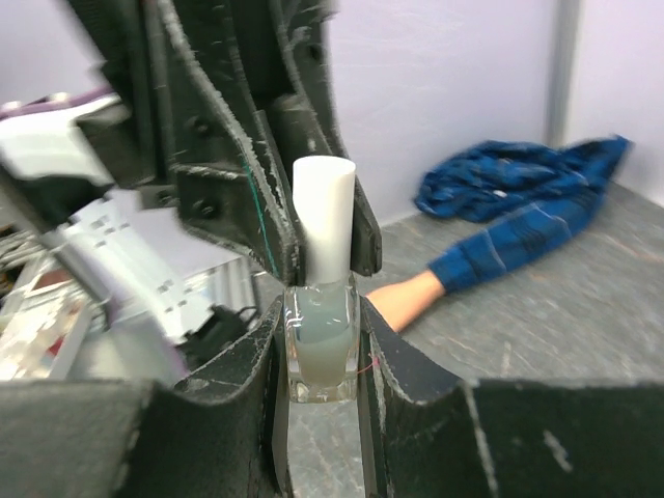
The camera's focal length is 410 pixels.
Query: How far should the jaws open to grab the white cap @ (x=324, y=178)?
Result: 0.013 metres
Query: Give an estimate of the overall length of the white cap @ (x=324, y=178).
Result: 0.032 metres
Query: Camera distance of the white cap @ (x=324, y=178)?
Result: 0.095 metres
